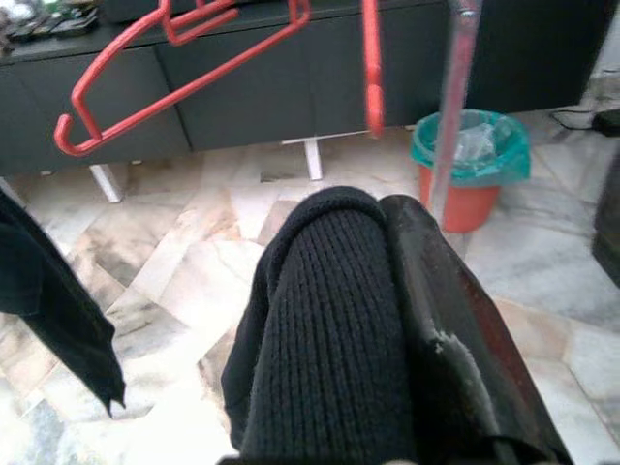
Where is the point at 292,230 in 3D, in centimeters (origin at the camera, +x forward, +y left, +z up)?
(7.8, 0.4, -0.1)

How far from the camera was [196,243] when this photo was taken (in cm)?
116.8

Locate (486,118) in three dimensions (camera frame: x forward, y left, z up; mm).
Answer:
(1012, -453, 281)

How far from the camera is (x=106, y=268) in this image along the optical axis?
3.711 ft

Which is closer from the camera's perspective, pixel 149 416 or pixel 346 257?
pixel 346 257

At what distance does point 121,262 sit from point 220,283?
1.092 ft

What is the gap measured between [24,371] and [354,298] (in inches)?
45.44

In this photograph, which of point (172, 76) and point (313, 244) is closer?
point (313, 244)

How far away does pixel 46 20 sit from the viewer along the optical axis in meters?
1.13

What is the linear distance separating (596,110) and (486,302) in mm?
1651

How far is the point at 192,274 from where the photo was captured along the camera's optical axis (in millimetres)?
1082

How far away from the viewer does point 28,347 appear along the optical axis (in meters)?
0.97

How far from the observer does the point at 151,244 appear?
118.5 cm

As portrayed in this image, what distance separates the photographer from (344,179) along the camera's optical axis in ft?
4.27

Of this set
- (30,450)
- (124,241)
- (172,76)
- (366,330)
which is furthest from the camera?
(124,241)

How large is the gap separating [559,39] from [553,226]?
0.47 m

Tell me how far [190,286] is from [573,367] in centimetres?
90.8

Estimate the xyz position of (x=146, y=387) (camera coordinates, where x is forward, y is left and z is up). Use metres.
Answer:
(0.862, 0.368, -0.358)

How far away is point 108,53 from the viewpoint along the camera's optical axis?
1.049 feet

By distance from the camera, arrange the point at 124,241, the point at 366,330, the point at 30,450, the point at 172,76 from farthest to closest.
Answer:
1. the point at 124,241
2. the point at 172,76
3. the point at 30,450
4. the point at 366,330

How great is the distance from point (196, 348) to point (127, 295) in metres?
0.28

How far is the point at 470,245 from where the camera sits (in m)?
1.04

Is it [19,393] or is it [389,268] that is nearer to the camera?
[389,268]
